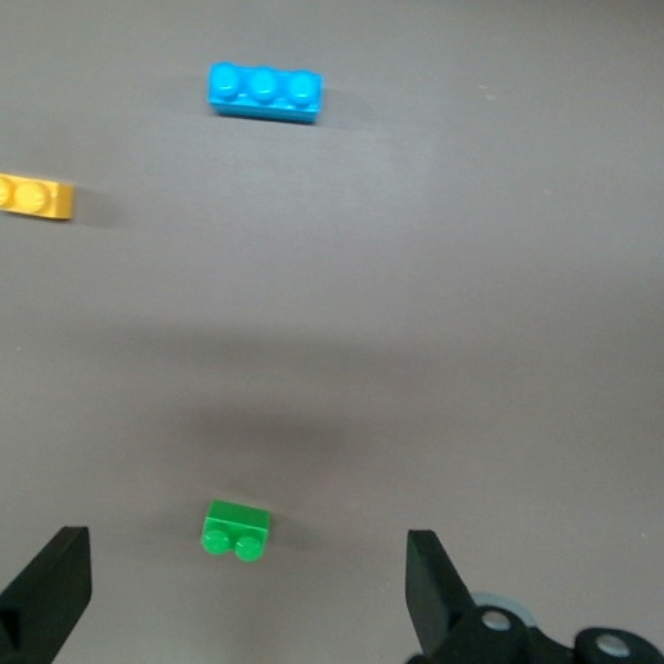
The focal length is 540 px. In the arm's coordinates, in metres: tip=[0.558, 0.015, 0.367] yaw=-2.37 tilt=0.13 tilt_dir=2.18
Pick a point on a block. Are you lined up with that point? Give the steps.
Block: at (267, 93)
Going straight down, the gripper lands at: (282, 321)
Error right in the picture ≈ -0.007 m
Error up in the picture ≈ 0.199 m
Picture right, in the arm's axes = (cos(yaw), sin(yaw)) = (cos(-2.37), sin(-2.37)) = (-0.717, -0.697)
Picture up, in the arm's axes = (-sin(yaw), cos(yaw)) = (0.697, -0.717)
Move = error right × picture right + error up × picture up = -0.007 × (-0.717, -0.697) + 0.199 × (0.697, -0.717) = (0.144, -0.138) m
Target = tip + move = (0.558, 0.015) + (0.144, -0.138) = (0.702, -0.123) m
Length of the move = √(0.144² + (-0.138)²) = 0.199 m
Lined up (within 0.02 m)? 0.199 ≥ 0.02, so no
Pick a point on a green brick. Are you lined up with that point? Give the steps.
Green brick: at (235, 529)
Going straight down, the gripper lands at: (282, 321)
Error right in the picture ≈ -0.048 m
Error up in the picture ≈ -0.199 m
Picture right, in the arm's axes = (cos(yaw), sin(yaw)) = (cos(-2.37), sin(-2.37)) = (-0.717, -0.697)
Picture up, in the arm's axes = (-sin(yaw), cos(yaw)) = (0.697, -0.717)
Move = error right × picture right + error up × picture up = -0.048 × (-0.717, -0.697) + (-0.199) × (0.697, -0.717) = (-0.104, 0.176) m
Target = tip + move = (0.558, 0.015) + (-0.104, 0.176) = (0.454, 0.191) m
Length of the move = √((-0.104)² + 0.176²) = 0.204 m
Lined up (within 0.02 m)? 0.204 ≥ 0.02, so no
